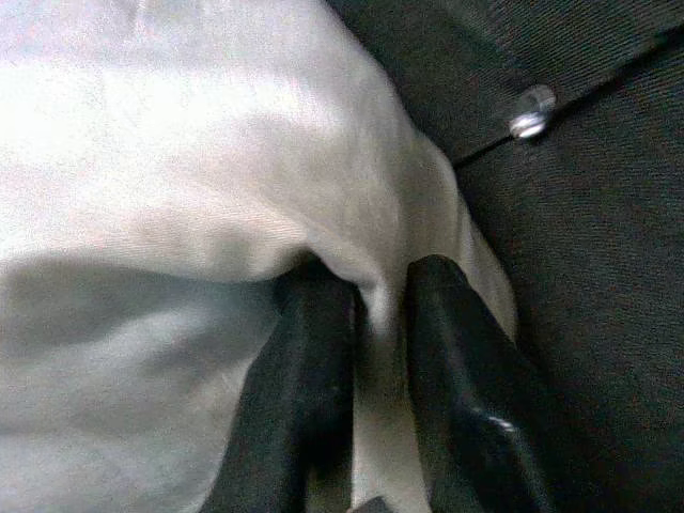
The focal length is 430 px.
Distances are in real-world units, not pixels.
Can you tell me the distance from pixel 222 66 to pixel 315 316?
0.062 meters

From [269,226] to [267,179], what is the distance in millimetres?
11

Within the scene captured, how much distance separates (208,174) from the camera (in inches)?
3.06

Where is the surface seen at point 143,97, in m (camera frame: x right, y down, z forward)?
(-0.041, -0.032, 0.090)

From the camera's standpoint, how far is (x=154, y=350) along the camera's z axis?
82 millimetres

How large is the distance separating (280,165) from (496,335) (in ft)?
0.156

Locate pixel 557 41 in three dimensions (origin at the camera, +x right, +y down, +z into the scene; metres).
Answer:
(0.064, -0.063, 0.129)

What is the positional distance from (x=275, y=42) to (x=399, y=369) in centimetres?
8.0

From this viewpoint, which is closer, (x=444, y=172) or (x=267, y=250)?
(x=267, y=250)

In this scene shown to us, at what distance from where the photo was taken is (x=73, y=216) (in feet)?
0.239

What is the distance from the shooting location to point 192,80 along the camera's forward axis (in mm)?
93

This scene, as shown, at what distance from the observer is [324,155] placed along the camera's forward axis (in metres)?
0.085

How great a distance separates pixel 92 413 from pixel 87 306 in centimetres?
2.1

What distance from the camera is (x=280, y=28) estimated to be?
109 millimetres

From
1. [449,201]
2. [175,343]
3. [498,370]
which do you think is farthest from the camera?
[449,201]

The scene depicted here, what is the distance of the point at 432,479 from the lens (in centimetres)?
6.8

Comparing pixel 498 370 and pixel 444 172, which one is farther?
pixel 444 172

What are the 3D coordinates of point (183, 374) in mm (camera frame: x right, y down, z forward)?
(-31, 24, 86)

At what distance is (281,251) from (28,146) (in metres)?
0.055

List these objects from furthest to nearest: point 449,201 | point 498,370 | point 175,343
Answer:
point 449,201
point 175,343
point 498,370

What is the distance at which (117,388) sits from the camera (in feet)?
0.268

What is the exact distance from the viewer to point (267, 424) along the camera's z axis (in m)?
0.057

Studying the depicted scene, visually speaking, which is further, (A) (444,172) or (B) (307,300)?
(A) (444,172)
